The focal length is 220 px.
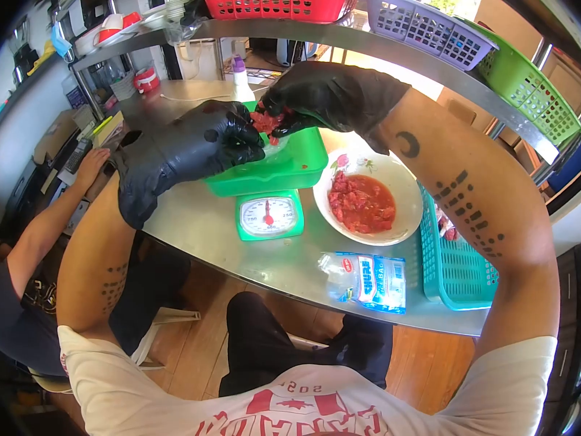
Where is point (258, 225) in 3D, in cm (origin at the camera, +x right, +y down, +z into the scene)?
(-5.7, 1.4, 39.3)

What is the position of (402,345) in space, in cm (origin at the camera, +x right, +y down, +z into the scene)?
(62.0, 71.5, 98.4)

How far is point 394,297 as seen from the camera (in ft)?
1.171

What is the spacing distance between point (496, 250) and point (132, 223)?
12.17 inches

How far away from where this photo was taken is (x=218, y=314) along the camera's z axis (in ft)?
3.532

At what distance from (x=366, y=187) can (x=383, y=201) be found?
48 millimetres

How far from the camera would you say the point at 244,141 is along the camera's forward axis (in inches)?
8.71

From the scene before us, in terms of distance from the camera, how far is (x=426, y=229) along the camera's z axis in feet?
1.309

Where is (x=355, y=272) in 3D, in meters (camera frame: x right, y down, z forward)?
(0.106, 0.089, 0.346)

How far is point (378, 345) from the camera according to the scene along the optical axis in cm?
49.5

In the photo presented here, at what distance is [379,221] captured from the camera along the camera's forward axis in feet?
1.344

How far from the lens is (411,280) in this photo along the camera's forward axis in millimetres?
413

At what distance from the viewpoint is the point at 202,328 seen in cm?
103.8

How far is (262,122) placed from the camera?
249mm

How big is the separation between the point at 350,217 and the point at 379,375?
42.8 cm
